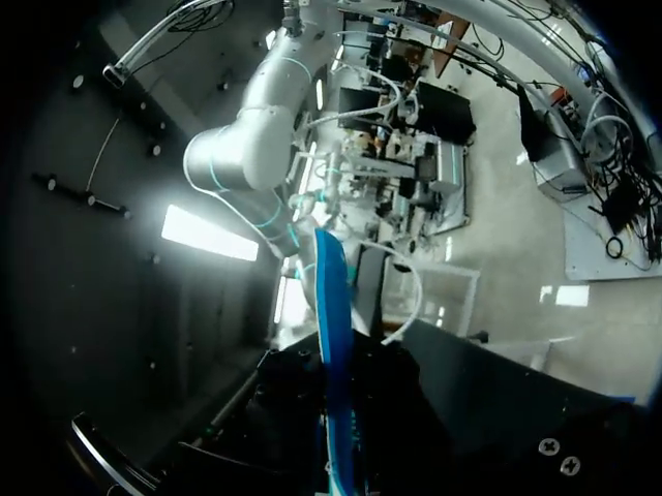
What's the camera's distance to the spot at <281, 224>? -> 1.8 feet.
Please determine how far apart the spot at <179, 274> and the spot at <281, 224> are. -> 9.4 feet.
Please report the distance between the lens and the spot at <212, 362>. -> 11.4 feet.
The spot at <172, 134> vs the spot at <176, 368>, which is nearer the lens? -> The spot at <172, 134>.
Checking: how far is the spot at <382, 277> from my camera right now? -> 4.3 feet.
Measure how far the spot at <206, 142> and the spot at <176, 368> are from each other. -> 12.1 feet.
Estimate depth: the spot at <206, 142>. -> 0.9 feet.
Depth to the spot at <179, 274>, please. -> 8.2 feet.
